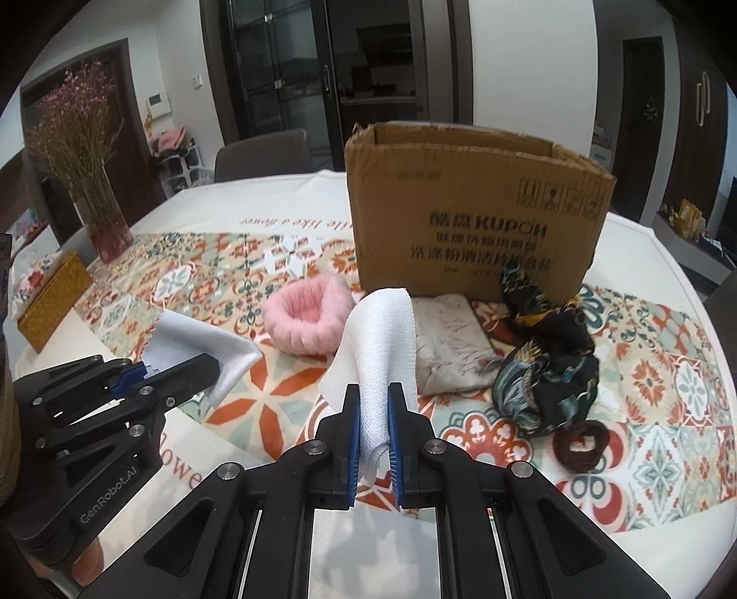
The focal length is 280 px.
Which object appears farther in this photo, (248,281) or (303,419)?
(248,281)

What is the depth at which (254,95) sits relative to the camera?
50.31 inches

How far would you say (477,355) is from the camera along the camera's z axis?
22.1 cm

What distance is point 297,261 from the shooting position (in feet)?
1.165

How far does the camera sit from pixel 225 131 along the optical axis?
4.638 ft

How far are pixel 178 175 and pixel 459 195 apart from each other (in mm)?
2171

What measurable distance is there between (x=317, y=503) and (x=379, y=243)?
0.216m

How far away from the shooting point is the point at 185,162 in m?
1.474

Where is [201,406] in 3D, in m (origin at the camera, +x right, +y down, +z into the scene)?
(-0.158, 0.081, 0.217)

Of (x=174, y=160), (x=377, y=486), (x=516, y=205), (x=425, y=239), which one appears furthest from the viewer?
(x=174, y=160)

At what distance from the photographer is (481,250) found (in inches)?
9.04

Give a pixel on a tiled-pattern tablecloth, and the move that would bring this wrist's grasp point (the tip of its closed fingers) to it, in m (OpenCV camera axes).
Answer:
[295,406], offset (-0.064, 0.035, 0.086)

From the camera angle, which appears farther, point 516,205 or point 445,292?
point 445,292

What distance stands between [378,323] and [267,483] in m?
0.086

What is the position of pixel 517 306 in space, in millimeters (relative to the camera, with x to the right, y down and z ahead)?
(116, -9, 208)

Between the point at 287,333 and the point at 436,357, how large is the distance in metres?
0.112

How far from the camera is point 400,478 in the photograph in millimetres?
69

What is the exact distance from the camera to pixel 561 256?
0.697 feet

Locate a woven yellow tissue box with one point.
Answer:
(53, 295)
